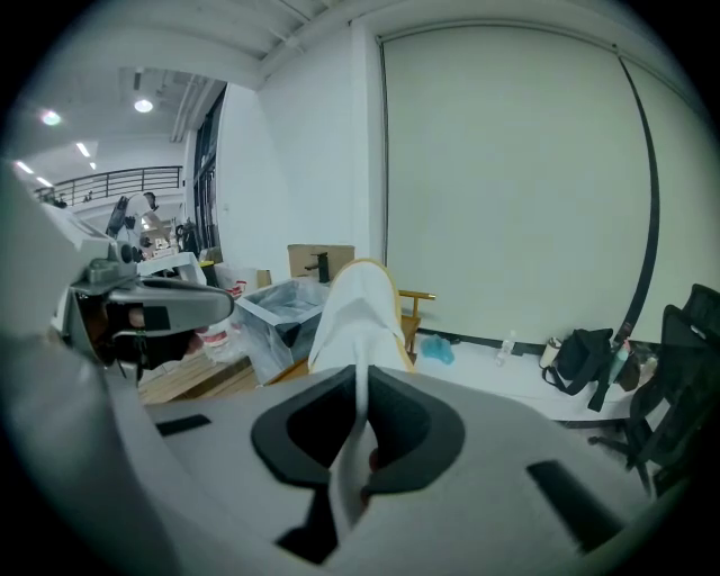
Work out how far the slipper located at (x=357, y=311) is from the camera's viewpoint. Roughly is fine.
Depth: 15 centimetres.

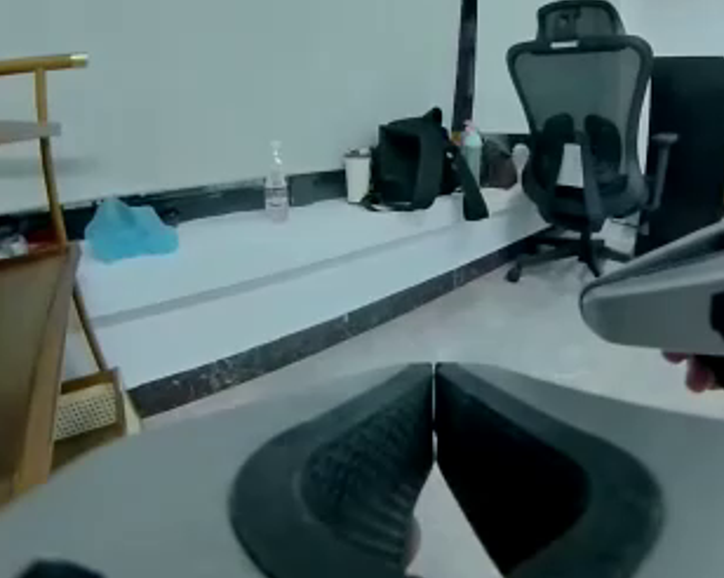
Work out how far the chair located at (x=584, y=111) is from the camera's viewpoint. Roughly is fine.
Depth: 97 centimetres.

